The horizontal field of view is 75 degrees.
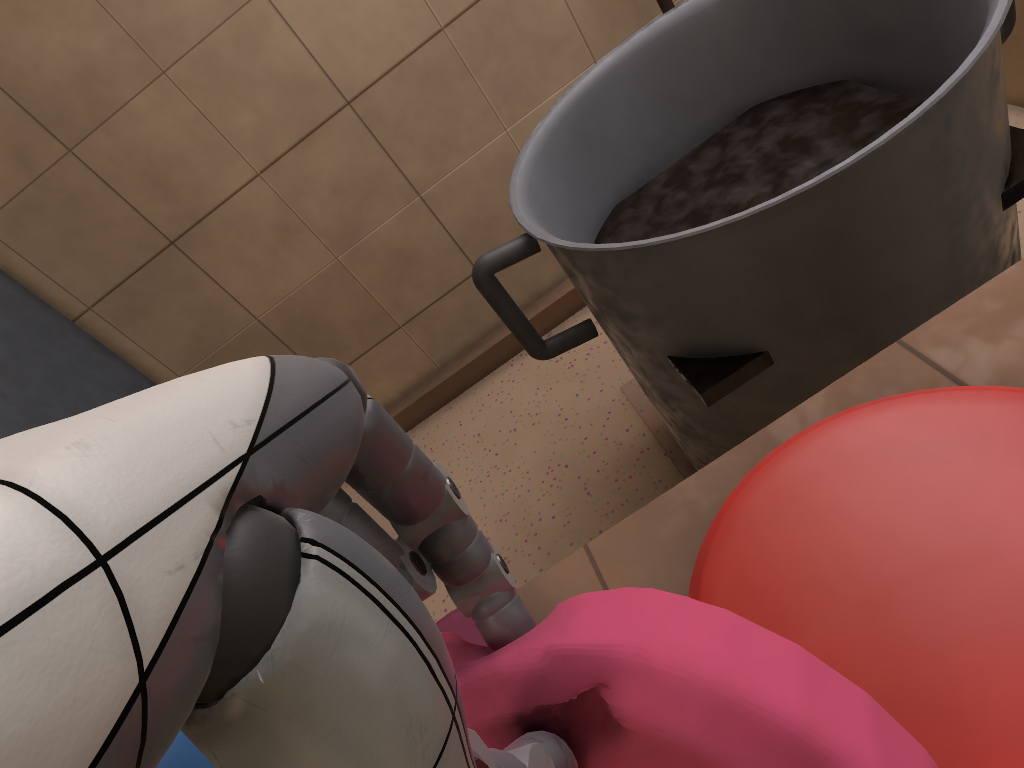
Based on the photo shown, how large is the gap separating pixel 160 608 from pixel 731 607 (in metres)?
0.329

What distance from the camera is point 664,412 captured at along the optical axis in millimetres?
1212

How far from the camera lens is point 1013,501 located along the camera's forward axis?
30.5 cm

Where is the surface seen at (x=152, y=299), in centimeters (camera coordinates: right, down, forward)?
(-93.0, -21.8, 173.2)

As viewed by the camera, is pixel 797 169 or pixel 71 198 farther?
pixel 71 198

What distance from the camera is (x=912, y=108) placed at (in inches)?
41.48

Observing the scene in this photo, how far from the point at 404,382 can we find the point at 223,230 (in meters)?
0.673

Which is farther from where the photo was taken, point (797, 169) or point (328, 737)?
point (797, 169)

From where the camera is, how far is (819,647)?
1.017 ft

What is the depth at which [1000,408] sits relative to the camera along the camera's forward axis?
335 millimetres

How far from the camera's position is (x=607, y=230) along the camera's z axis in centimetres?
130.2

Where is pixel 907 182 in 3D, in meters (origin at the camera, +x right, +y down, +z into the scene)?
(0.443, -0.226, 0.750)

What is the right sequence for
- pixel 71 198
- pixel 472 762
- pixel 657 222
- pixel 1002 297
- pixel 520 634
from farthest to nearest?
pixel 71 198 > pixel 657 222 > pixel 1002 297 > pixel 520 634 > pixel 472 762

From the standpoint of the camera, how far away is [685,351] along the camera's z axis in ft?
3.158

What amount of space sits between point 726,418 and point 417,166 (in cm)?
107.8

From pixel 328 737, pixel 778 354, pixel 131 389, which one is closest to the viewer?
pixel 328 737

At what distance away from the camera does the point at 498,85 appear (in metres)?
1.668

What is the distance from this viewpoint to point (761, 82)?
1.267 m

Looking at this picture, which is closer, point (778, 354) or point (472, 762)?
point (472, 762)

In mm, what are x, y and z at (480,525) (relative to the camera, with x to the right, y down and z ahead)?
(-79, 355, 1682)

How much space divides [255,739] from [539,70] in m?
1.799

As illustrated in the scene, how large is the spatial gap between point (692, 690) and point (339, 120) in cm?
169.0

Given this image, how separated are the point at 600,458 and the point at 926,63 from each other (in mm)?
985
